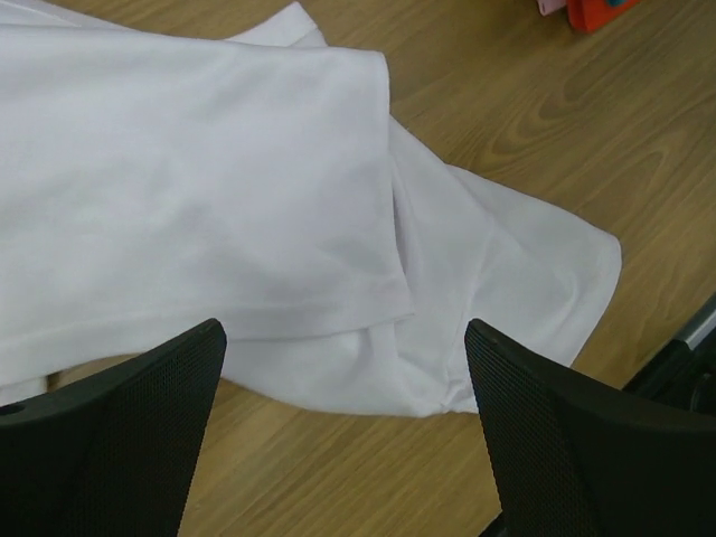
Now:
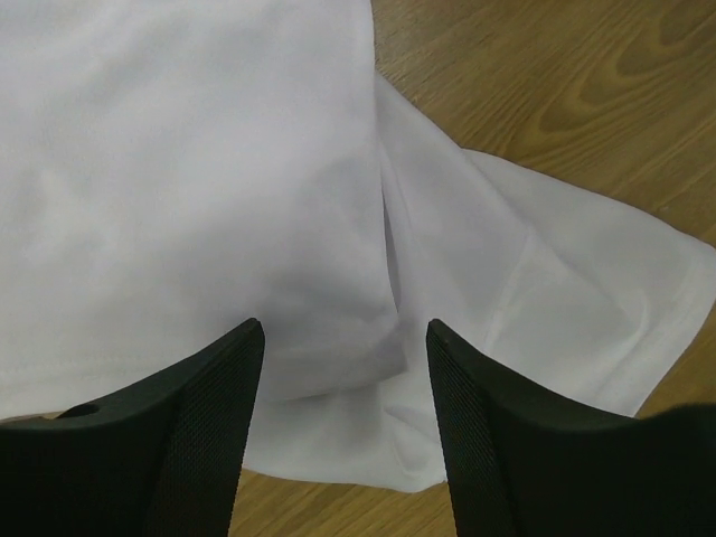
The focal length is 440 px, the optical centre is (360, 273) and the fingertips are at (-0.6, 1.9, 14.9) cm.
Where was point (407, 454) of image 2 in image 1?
[413, 384]
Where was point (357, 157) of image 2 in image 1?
[376, 167]
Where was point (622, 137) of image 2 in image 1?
[547, 159]
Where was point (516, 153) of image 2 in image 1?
[478, 168]
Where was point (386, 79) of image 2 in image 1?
[392, 117]
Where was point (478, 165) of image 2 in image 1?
[456, 175]
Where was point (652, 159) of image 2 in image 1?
[569, 175]
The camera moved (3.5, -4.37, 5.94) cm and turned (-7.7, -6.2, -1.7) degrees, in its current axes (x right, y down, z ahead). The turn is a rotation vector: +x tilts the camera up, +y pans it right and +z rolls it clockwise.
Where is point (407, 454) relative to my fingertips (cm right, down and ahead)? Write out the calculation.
Match in image 1: (413, 384)
Lens distortion: small
Corrected for the turn = (413, 384) rotated by (7.7, 6.2, 1.7) degrees = (458, 326)
Parallax in y = 326 - 454 = -128 px
Pixels from centre = 326 - 273 = 53 px
Depth = (focal length · move down - pixels from centre · move ahead) / parallax = (440 · (-4.37) - 53 · 5.94) / (-128) = (-1922.8 - 314.82) / (-128) = -2237.62 / (-128) = 17.5 cm
Right of the camera = (x - centre x) · depth / focal length = (407 - 360) · 17.5 / 440 = 1.9 cm
Down from the camera = (y - centre y) · depth / focal length = (454 - 273) · 17.5 / 440 = 7.2 cm
From the fingertips = (right, down, depth) - fingertips = (1.9, 7.2, 17.5) - (-0.6, 1.9, 14.9) = (2.5, 5.3, 2.6) cm
Between the fingers? no
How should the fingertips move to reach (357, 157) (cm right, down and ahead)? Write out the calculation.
Match in image 1: (376, 167)
Lens distortion: small
Corrected for the turn = (376, 167) rotated by (7.7, 6.2, 1.7) degrees = (430, 102)
Parallax in x = 430 - 357 = 73 px
Pixels from centre = 430 - 360 = 70 px
Depth = (focal length · move right - pixels from centre · move ahead) / parallax = (440 · 3.5 - 70 · 5.94) / 73 = (1540 - 415.8) / 73 = 1124.2 / 73 = 15.4 cm
Right of the camera = (x - centre x) · depth / focal length = (357 - 360) · 15.4 / 440 = -0.1 cm
Down from the camera = (y - centre y) · depth / focal length = (157 - 273) · 15.4 / 440 = -4.1 cm
From the fingertips = (right, down, depth) - fingertips = (-0.1, -4.1, 15.4) - (-0.6, 1.9, 14.9) = (0.5, -6.0, 0.5) cm
Between the fingers? no
